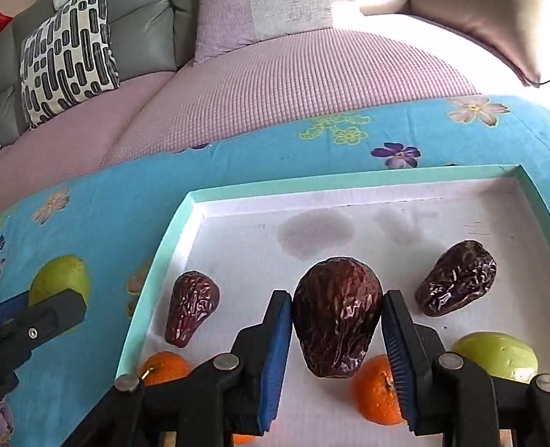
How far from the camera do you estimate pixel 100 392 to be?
0.211m

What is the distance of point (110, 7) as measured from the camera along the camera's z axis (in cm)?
82.0

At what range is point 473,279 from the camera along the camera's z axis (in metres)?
0.167

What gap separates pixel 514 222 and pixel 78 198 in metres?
0.520

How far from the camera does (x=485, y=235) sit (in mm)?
210

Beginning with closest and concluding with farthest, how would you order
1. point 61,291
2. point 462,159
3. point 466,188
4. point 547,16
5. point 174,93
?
point 61,291 < point 466,188 < point 462,159 < point 547,16 < point 174,93

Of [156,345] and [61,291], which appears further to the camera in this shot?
[156,345]

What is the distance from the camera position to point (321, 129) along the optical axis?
36.5 cm

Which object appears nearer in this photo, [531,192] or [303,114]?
[531,192]

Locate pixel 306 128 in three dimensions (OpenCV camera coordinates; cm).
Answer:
(3.5, -11.2, 37.5)

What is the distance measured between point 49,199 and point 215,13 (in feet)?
1.790

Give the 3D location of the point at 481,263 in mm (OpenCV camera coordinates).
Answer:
(120, 25, 166)

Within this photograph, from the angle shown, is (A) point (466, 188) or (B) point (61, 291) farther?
(A) point (466, 188)

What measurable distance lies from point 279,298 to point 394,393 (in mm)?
80

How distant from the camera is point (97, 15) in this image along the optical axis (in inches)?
29.40

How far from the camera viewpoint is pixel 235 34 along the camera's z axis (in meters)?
0.665

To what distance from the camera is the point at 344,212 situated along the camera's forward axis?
26.5cm

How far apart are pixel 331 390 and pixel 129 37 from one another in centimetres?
105.8

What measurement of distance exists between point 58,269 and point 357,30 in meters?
0.659

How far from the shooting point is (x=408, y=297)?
0.655 feet

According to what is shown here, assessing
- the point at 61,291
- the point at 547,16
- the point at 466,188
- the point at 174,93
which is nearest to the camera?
the point at 61,291

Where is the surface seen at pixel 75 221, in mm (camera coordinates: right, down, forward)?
(-267, 0, 382)

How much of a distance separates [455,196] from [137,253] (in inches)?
11.74
